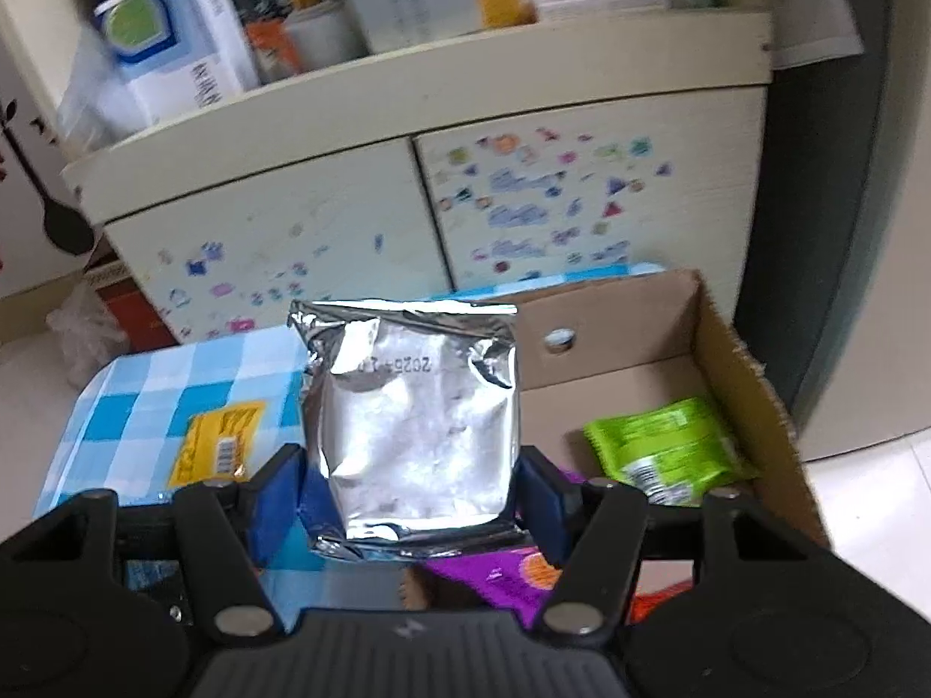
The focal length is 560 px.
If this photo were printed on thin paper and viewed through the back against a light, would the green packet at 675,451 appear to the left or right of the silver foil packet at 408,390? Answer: Left
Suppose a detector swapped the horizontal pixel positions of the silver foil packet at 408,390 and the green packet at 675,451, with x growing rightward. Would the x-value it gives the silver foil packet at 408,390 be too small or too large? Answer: Too large
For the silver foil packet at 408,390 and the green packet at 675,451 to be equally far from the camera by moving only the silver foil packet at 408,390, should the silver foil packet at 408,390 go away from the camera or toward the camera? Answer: Away from the camera
